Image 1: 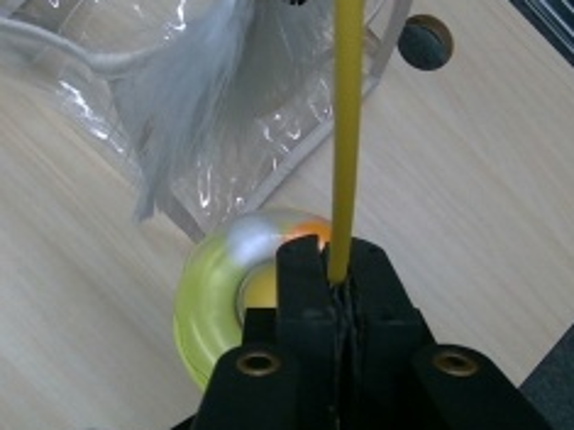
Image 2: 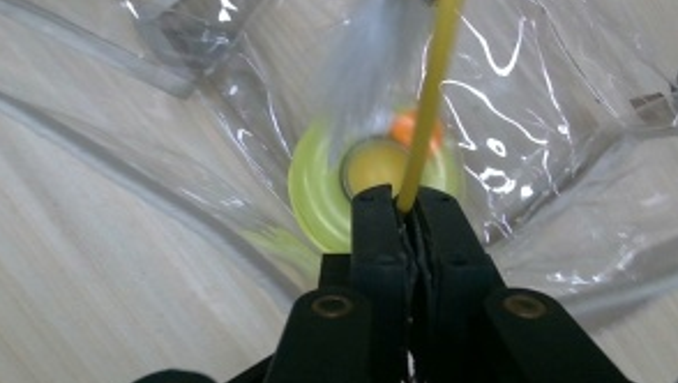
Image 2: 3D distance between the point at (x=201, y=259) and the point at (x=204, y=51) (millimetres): 123
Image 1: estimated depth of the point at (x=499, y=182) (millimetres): 442
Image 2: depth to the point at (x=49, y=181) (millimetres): 301
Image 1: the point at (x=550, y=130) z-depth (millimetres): 456
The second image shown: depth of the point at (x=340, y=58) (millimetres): 299
